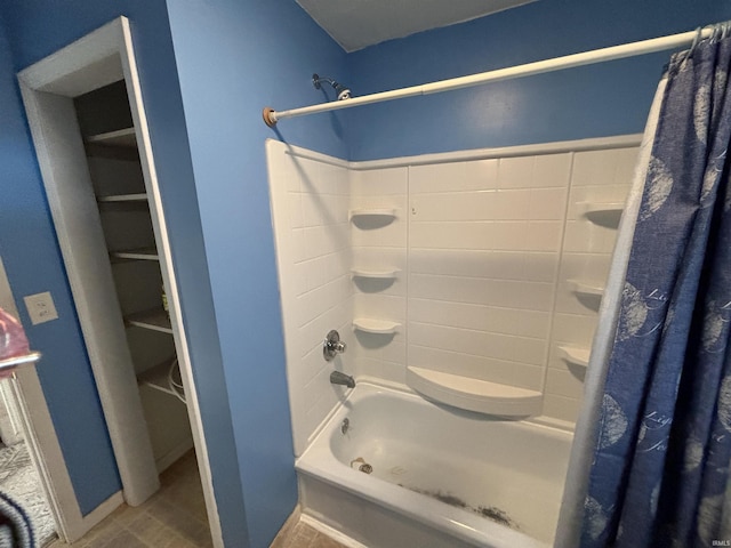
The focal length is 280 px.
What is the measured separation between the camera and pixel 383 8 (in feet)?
3.91

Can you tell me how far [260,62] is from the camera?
985 mm

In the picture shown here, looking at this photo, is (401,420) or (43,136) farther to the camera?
(401,420)

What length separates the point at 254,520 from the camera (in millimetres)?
1087

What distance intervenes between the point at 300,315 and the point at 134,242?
1055 millimetres

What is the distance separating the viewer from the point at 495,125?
1.30 metres

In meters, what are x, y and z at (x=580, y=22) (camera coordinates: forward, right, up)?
(1.12, 0.86, 1.01)

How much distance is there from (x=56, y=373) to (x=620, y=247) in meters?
2.00

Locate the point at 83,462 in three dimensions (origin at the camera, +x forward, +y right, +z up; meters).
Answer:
(1.26, -1.27, -0.85)

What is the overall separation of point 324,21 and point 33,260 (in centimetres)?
154

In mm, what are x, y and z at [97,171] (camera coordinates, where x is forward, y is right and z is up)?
(1341, -1284, 490)

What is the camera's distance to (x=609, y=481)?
0.71 meters

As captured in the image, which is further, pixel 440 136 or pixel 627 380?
pixel 440 136

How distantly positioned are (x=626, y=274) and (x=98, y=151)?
2.11 meters

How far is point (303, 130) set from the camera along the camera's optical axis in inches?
47.3

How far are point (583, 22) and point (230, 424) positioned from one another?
2031 millimetres

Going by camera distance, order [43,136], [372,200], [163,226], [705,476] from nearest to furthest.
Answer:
[705,476]
[163,226]
[43,136]
[372,200]

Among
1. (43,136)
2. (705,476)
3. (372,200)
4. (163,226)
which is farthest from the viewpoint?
(372,200)

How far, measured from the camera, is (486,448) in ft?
5.11

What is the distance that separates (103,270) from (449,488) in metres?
2.00

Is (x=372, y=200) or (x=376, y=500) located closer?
(x=376, y=500)

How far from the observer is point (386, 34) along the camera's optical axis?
4.50 feet

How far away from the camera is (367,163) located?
1.57 m
